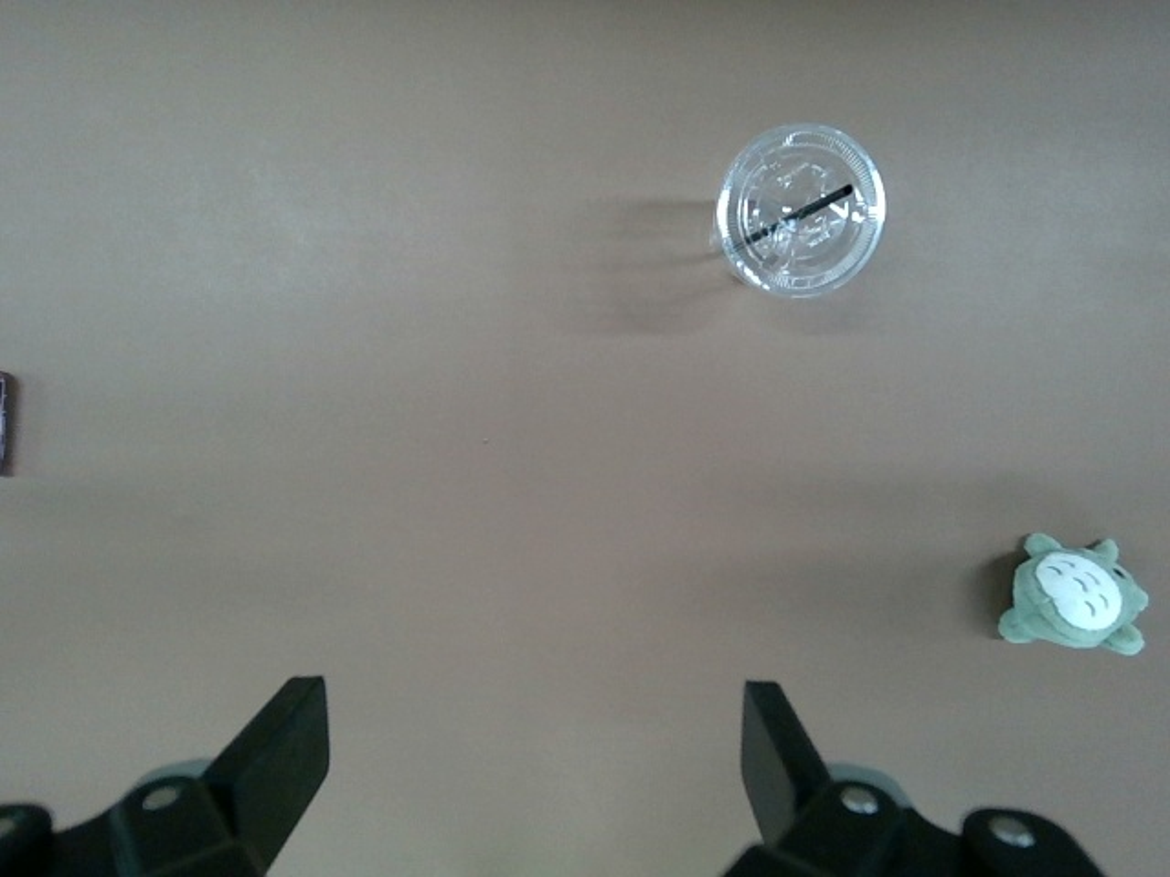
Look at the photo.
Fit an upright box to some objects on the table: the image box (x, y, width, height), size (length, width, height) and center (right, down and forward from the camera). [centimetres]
- green plush toy: [998, 534, 150, 122]; [9.3, 8.4, 7.2]; [39.0, 12.6, 55.6] cm

